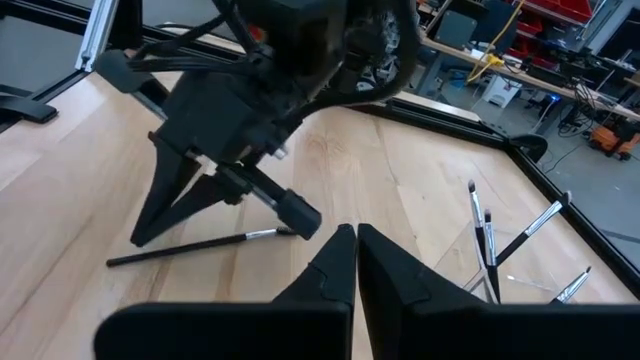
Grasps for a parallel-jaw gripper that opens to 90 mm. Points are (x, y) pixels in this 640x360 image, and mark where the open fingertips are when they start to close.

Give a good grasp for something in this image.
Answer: [[444, 206], [502, 273]]

